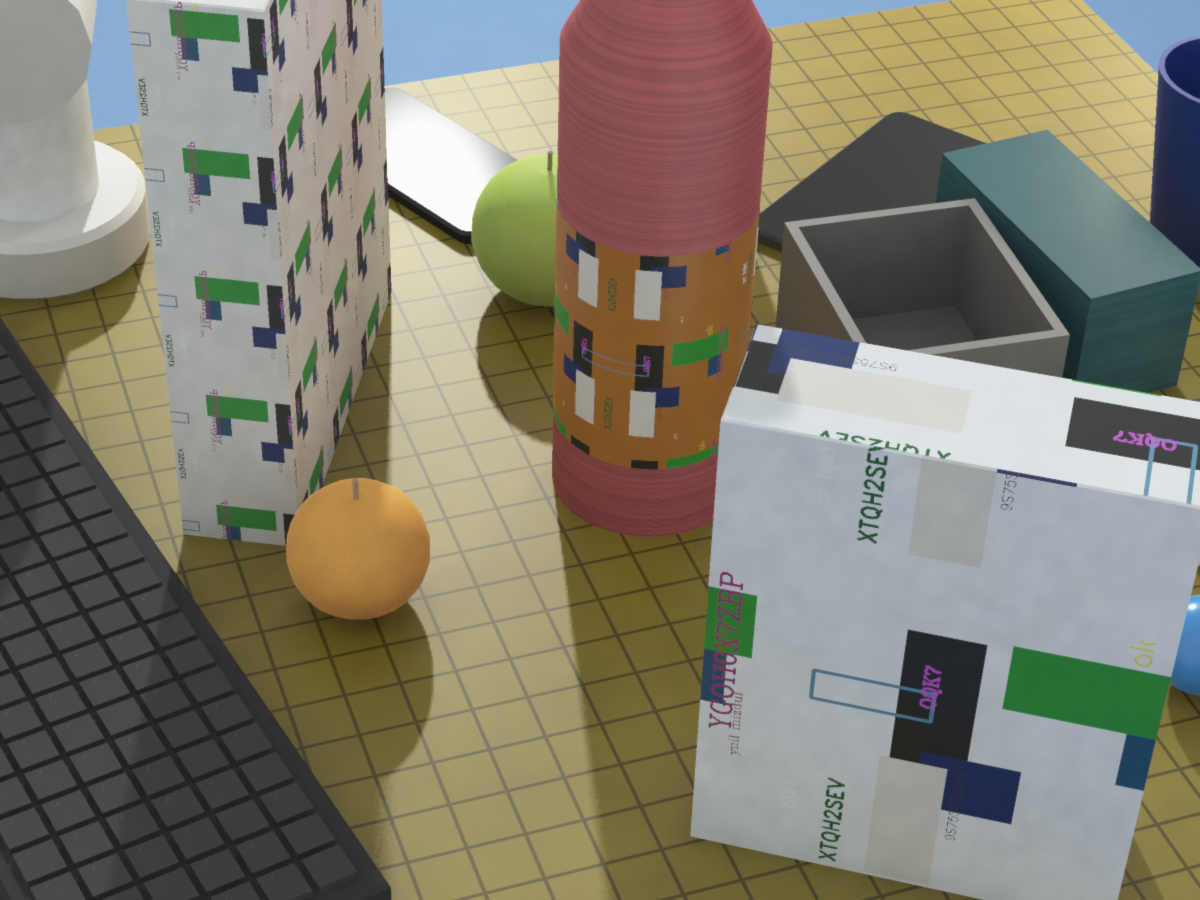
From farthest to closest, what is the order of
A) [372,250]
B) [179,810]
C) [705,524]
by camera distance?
[372,250], [705,524], [179,810]

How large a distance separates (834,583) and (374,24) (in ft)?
1.357

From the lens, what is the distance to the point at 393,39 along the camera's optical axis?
2725 millimetres

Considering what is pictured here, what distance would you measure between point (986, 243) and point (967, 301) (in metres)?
0.045

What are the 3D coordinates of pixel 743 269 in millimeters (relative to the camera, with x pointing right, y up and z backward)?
(62, 78, -1047)

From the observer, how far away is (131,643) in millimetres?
1028

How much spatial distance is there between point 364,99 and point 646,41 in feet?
0.705

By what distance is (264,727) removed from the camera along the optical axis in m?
0.995

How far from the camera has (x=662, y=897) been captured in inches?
37.35

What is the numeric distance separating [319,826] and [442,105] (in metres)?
0.574

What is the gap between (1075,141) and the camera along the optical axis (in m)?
1.395

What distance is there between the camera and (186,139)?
0.973 m

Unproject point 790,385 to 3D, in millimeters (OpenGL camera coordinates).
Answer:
(67, 23, -856)

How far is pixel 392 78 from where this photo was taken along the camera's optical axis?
2658 mm

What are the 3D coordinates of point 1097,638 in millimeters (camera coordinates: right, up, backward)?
(175, -66, -856)

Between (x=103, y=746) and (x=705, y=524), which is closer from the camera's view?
(x=103, y=746)

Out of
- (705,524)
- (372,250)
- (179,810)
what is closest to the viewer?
(179,810)

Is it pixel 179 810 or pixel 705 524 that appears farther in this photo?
pixel 705 524

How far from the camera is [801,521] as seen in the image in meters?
0.858

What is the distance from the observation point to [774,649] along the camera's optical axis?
2.950 ft

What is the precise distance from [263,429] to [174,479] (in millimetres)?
96

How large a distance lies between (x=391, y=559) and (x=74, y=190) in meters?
0.329
